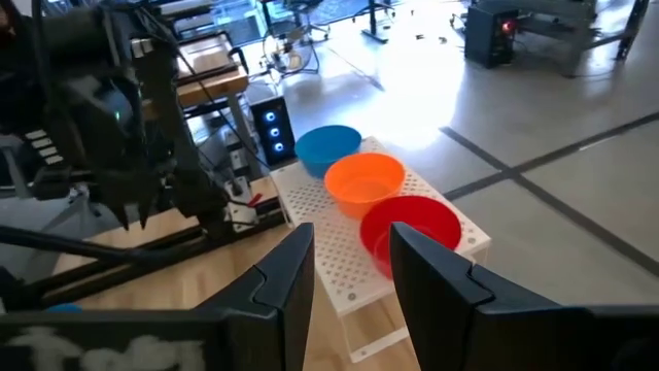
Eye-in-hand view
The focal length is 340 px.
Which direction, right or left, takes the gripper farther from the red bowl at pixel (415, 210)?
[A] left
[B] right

[A] left

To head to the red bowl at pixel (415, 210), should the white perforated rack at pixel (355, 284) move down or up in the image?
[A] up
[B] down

[A] up

